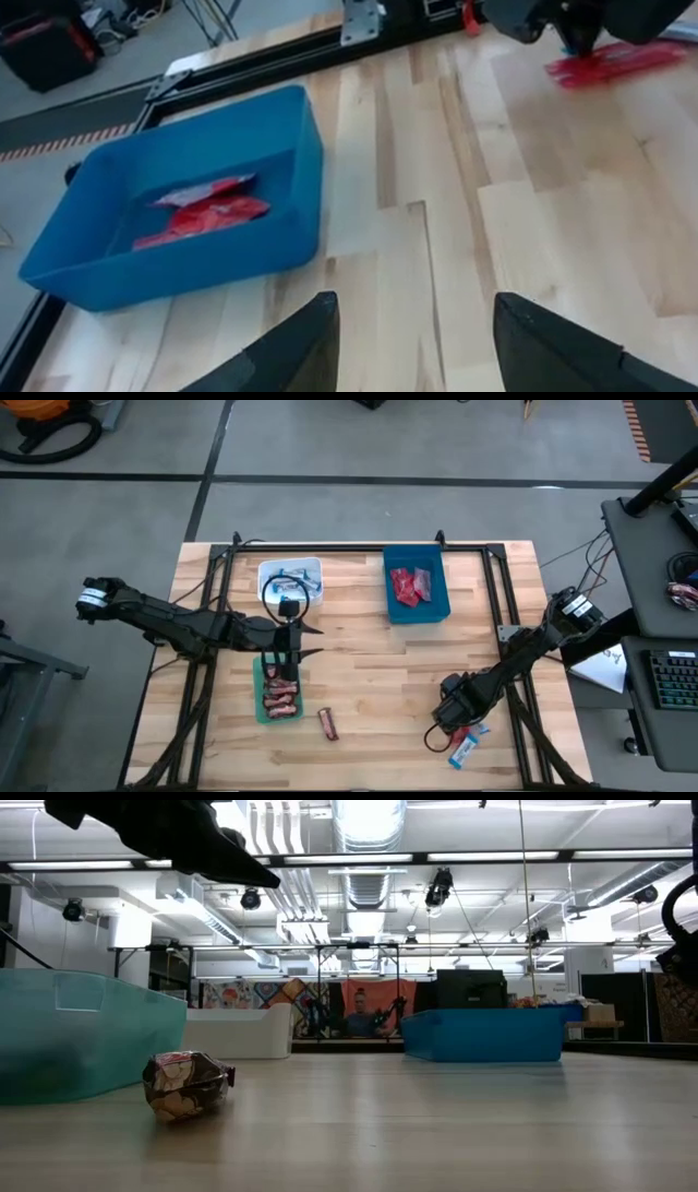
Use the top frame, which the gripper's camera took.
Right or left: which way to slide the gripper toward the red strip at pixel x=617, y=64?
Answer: right
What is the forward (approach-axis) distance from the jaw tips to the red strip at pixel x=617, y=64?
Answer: 36.4 cm
